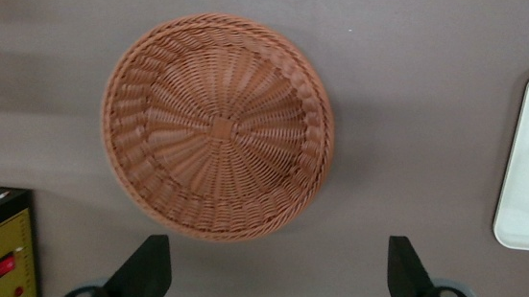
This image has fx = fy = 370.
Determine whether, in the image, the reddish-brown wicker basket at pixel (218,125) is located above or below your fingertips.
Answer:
In the image, the reddish-brown wicker basket at pixel (218,125) is above the fingertips.
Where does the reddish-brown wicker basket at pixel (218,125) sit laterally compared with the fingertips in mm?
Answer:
With respect to the gripper tips, the lateral displacement of the reddish-brown wicker basket at pixel (218,125) is 110 millimeters to the left.
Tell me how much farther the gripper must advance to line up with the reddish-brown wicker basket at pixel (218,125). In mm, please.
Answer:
Looking down the gripper's axis, the fingertips are behind the reddish-brown wicker basket at pixel (218,125) by 348 millimeters.
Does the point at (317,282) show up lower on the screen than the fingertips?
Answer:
Yes.
